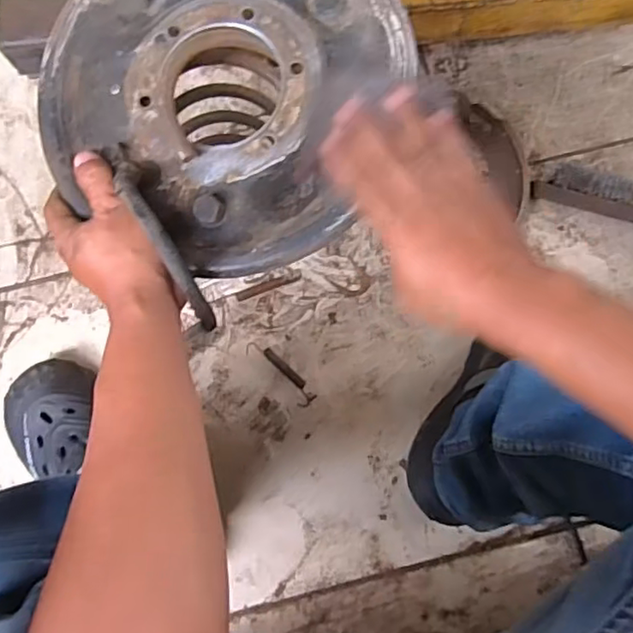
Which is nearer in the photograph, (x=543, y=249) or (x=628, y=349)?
(x=628, y=349)

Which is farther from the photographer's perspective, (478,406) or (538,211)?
(538,211)

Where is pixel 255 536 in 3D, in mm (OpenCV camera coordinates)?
(-70, 236, 689)

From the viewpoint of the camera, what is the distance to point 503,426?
0.537 m

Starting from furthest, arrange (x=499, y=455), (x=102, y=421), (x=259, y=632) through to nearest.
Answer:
(x=259, y=632) > (x=499, y=455) > (x=102, y=421)

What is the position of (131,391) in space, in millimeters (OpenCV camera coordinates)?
(-103, 39, 331)

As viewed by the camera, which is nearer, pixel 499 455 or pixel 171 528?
pixel 171 528

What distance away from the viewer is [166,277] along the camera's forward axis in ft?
1.253

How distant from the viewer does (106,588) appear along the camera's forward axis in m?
0.269

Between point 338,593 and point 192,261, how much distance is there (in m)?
0.445

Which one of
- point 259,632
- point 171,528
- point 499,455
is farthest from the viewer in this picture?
point 259,632

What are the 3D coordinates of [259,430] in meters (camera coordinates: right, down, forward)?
(-0.068, 0.125, 0.699)

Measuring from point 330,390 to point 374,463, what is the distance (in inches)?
3.70

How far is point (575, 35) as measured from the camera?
29.51 inches

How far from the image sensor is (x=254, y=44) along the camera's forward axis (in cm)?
41.4

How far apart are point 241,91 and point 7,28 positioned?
236mm

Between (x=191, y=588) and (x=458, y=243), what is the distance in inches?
9.03

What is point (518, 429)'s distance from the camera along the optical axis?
0.525 meters

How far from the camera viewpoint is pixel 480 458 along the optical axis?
0.573 metres

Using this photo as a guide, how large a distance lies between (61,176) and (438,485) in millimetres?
453

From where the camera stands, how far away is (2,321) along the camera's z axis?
683 millimetres

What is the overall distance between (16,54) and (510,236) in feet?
1.599

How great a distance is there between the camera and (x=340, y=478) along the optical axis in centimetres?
70.1
